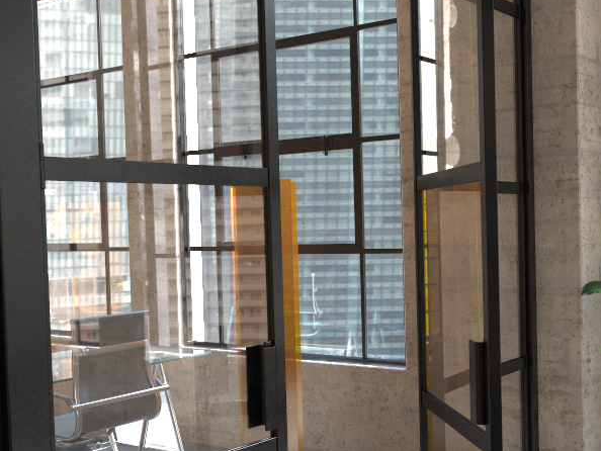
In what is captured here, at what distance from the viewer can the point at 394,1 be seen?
16.1ft

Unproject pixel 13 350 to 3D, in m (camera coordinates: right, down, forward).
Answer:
(-0.58, 0.25, 1.85)

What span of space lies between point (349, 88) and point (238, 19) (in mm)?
2687

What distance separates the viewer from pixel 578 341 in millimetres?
3748

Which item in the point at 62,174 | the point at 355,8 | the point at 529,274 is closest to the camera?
the point at 62,174

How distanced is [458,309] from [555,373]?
1.34 metres

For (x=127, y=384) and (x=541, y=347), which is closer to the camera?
(x=127, y=384)

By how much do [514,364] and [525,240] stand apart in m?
0.54

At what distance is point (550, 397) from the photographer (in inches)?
151

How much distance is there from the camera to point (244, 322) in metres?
2.44

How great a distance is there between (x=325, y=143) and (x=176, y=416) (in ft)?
10.2

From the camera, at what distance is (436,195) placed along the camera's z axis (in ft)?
9.56

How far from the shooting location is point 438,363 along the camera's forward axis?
294 cm

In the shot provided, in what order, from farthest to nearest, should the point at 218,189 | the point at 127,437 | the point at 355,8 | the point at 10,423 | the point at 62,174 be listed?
the point at 355,8 > the point at 218,189 > the point at 127,437 > the point at 62,174 > the point at 10,423

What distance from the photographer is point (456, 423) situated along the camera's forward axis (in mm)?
2706

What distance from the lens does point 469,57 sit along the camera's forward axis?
252 cm

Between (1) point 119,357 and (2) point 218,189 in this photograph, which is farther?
(2) point 218,189

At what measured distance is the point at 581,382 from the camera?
12.3ft

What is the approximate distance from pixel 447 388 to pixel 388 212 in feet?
7.20

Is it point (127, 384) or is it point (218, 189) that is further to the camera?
point (218, 189)

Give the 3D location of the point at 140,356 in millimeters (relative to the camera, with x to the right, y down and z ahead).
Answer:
(-380, 312, 2151)

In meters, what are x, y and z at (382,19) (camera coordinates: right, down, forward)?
(0.45, -1.13, 4.95)

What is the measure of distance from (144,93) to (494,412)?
1225mm
